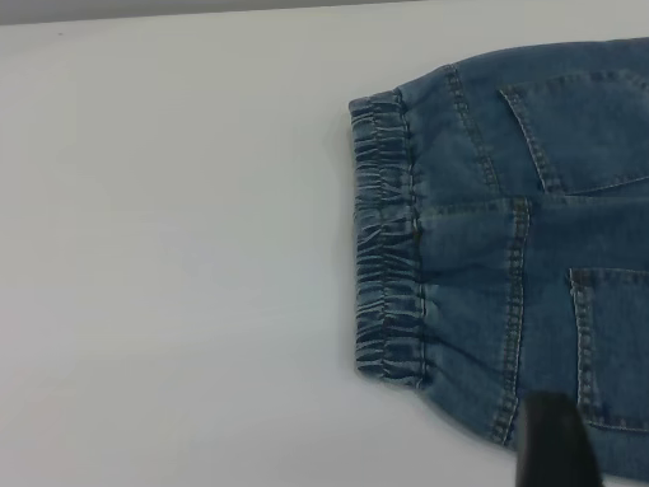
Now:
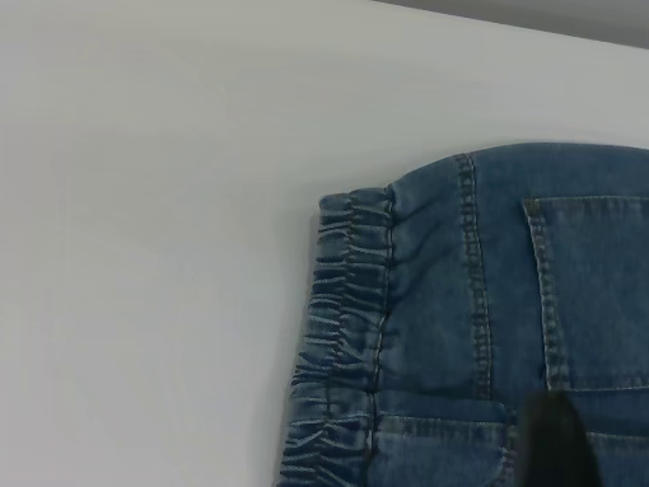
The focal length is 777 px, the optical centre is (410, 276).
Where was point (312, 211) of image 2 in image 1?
[346, 126]
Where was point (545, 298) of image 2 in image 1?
[530, 139]
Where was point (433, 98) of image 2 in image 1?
[419, 48]
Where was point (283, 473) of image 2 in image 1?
[359, 263]
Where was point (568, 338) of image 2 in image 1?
[554, 162]
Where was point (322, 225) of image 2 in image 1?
[353, 117]
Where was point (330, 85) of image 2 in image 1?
[342, 55]
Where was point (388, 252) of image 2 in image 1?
[405, 128]
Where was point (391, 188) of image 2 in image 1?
[398, 89]
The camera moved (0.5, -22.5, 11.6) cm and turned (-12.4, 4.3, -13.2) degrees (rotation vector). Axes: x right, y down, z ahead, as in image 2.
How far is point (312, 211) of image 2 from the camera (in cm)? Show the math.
Match in image 1: (346, 126)
Lens distortion: small
Corrected for the turn = (346, 126) rotated by (12.4, -4.3, 13.2) degrees = (340, -78)
Parallax in y = -78 - 211 = -289 px
Pixels from centre = -78 - 276 = -354 px
Depth = (focal length × move down - pixels from centre × move ahead) / parallax = (777 × (-22.5) - (-354) × 11.6) / (-289) = (-17482.5 - (-4106.4)) / (-289) = -13376.1 / (-289) = 46.3 cm
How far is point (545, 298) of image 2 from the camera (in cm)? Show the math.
Match in image 1: (530, 139)
Lens distortion: small
Corrected for the turn = (530, 139) rotated by (12.4, -4.3, 13.2) degrees = (526, -13)
Parallax in y = -13 - 298 = -311 px
Pixels from centre = -13 - 276 = -289 px
Depth = (focal length × move down - pixels from centre × move ahead) / parallax = (777 × (-22.5) - (-289) × 11.6) / (-311) = (-17482.5 - (-3352.4)) / (-311) = -14130.1 / (-311) = 45.4 cm
